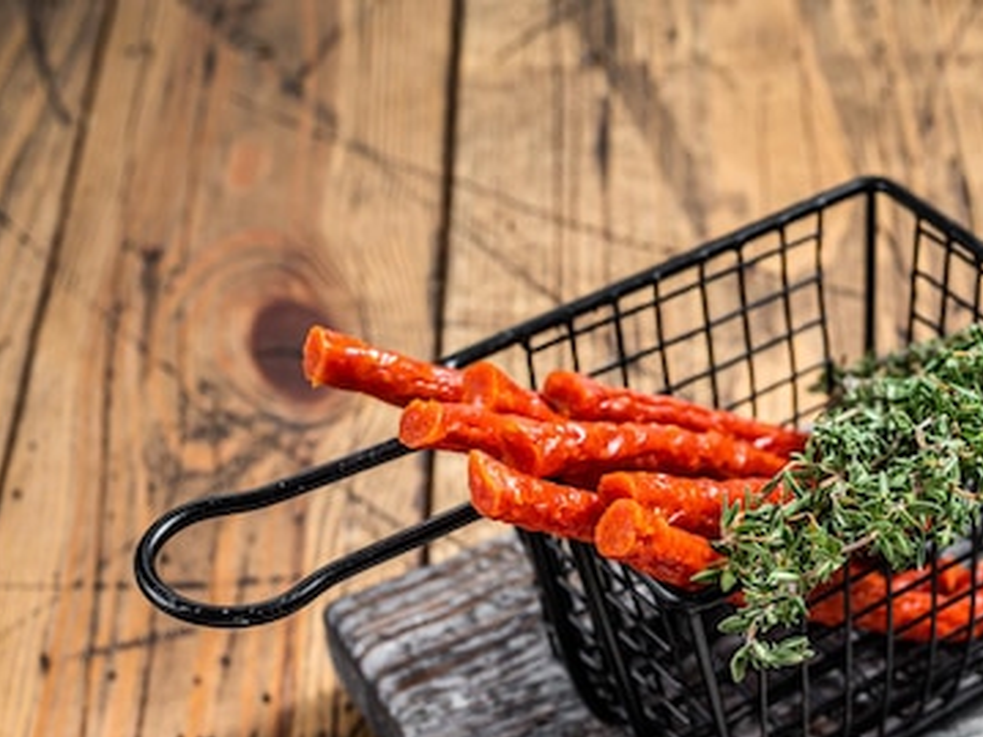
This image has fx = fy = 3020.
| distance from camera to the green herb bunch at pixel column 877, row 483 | 52 cm |
